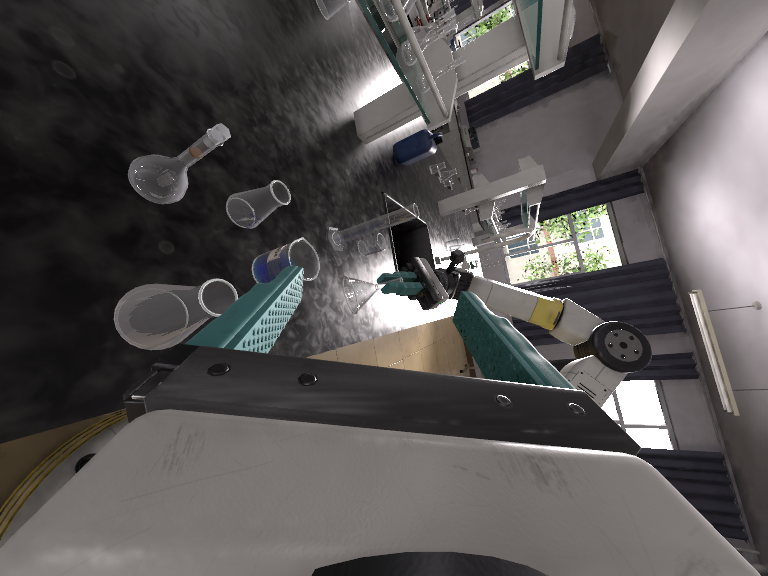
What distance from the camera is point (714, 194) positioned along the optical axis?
286.0 centimetres

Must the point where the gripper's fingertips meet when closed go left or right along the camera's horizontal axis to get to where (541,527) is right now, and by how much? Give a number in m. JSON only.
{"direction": "right", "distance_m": 0.027}

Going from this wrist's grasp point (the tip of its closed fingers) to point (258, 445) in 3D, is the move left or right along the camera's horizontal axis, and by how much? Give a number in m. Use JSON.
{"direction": "left", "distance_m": 0.020}

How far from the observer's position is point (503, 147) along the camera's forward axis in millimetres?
5061

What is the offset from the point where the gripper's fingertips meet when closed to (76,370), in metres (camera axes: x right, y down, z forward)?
(-0.315, 0.080, 0.092)

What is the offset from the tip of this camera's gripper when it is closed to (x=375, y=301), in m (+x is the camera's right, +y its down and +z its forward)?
(-0.025, 0.038, 0.671)

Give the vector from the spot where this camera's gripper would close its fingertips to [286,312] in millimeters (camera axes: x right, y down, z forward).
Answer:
(-51, 8, -39)

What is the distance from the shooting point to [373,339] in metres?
2.370

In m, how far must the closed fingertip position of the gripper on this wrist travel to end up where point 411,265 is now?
0.429

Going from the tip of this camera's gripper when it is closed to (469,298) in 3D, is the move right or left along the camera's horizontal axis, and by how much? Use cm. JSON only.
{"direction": "right", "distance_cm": 5.7}

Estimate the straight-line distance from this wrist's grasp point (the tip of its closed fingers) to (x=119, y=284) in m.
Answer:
0.341

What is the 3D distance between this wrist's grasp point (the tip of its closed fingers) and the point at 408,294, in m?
0.371

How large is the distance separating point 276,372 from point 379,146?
1.262 m

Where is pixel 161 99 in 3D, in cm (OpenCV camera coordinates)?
(-33.5, -28.4, 40.6)

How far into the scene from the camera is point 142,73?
0.390 m

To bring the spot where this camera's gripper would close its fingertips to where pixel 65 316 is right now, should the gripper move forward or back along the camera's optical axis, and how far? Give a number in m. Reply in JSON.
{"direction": "forward", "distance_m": 0.093}

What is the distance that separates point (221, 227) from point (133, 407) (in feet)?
1.498

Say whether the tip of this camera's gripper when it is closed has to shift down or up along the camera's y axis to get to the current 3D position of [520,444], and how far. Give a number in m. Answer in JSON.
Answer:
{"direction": "down", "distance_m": 0.029}

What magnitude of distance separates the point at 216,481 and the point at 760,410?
515.5 cm

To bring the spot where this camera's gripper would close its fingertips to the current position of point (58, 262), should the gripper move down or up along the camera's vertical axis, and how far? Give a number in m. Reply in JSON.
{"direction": "up", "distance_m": 0.032}
